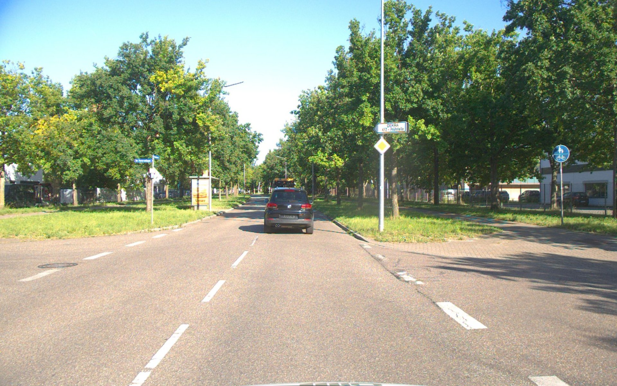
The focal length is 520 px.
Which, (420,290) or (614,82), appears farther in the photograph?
(614,82)

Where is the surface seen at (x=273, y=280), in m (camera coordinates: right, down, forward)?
(-0.68, 1.50, 8.99)

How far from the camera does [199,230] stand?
21.0 m

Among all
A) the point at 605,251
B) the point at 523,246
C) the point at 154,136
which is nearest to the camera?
the point at 605,251

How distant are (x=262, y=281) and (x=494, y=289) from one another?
3838 mm

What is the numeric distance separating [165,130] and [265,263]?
17724mm

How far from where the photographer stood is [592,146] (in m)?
26.4

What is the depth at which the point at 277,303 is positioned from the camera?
714 centimetres

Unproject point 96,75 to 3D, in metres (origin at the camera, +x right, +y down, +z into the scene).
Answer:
(-11.15, -5.62, 26.72)

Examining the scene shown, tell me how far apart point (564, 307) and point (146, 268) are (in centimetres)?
762

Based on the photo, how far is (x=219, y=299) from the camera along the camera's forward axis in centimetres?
736

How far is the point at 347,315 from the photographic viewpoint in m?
6.50

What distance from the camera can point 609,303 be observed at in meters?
7.19

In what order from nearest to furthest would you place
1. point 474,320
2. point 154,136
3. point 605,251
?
point 474,320 < point 605,251 < point 154,136

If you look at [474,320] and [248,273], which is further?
[248,273]

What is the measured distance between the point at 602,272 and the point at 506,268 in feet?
5.97

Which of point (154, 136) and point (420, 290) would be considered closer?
point (420, 290)

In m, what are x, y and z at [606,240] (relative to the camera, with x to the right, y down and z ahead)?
(8.73, 1.43, 15.44)

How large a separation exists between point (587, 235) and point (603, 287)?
888 centimetres

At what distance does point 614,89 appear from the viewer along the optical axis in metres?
17.2

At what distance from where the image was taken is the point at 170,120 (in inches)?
1104

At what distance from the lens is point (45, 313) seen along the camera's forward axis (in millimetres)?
6625

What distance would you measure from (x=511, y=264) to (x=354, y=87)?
1256cm
